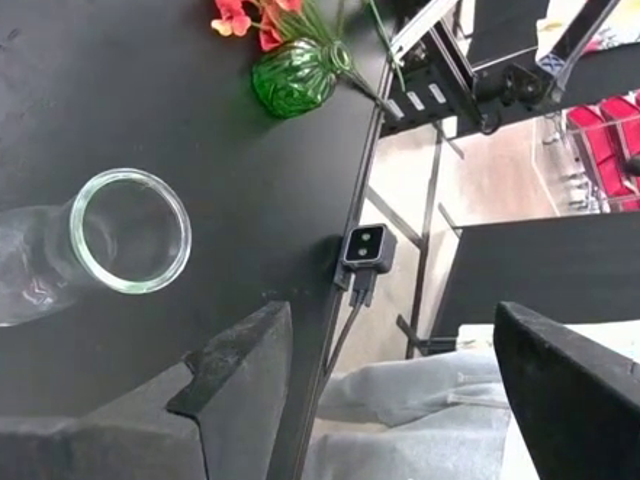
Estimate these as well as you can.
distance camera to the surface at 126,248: 192 millimetres
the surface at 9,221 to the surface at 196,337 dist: 149 millimetres
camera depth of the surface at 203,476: 61 millimetres
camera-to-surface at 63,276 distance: 185 millimetres
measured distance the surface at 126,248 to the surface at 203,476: 147 millimetres
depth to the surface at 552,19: 2735 millimetres
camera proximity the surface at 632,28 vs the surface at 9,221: the surface at 9,221
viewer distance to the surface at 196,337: 359 millimetres
